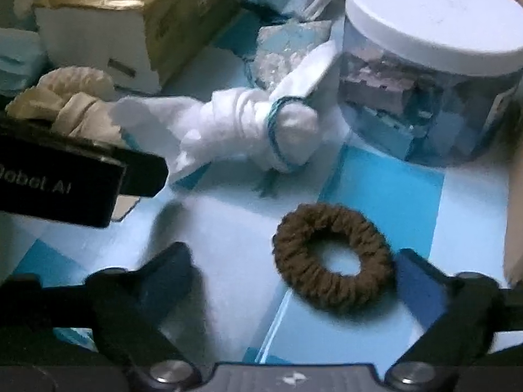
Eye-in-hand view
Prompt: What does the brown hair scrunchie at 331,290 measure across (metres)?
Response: 0.047

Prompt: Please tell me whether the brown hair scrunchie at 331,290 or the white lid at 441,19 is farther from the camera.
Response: white lid

